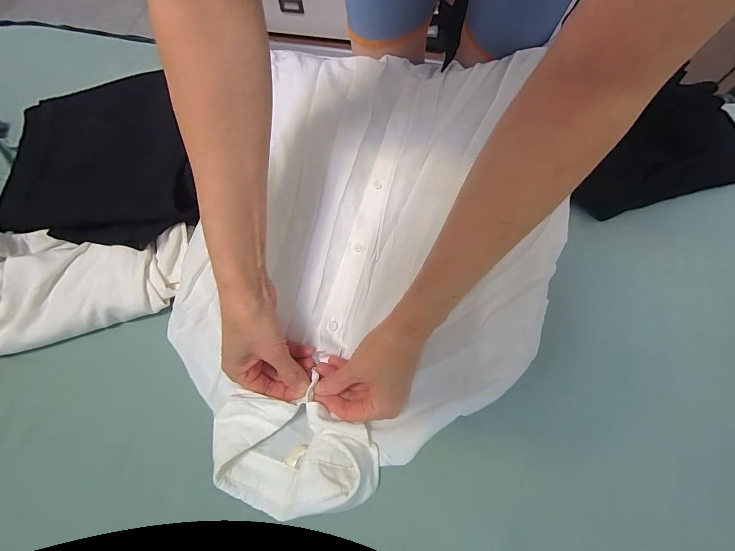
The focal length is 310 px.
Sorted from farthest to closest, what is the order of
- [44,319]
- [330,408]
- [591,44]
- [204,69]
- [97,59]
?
[97,59], [44,319], [330,408], [204,69], [591,44]

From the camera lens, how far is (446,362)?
1.039 feet

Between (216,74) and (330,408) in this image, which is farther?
(330,408)

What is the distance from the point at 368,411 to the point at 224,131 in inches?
10.29

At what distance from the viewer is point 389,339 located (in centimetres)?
26.5

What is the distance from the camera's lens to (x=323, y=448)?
30.2 centimetres

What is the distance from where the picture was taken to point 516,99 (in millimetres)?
225

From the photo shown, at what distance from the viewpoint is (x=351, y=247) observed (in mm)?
373

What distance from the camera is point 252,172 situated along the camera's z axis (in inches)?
10.07

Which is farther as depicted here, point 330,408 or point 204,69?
point 330,408

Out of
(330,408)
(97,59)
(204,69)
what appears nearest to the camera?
(204,69)

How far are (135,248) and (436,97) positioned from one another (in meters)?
0.436

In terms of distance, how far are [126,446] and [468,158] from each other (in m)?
0.534

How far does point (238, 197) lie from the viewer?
0.251 meters

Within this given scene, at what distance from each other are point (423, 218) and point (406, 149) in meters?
0.103

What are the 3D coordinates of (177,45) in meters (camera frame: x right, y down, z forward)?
(-0.132, -0.160, 0.215)

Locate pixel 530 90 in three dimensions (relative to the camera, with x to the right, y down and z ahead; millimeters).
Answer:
(114, -129, 216)

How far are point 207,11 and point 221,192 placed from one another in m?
0.122

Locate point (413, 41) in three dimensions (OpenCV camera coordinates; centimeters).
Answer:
(7.3, -37.4, 49.3)

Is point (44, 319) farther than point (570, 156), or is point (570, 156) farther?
point (44, 319)

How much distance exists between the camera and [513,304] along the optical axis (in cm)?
33.2

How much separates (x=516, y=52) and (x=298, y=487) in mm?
594

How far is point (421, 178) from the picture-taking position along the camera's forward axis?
0.408 meters
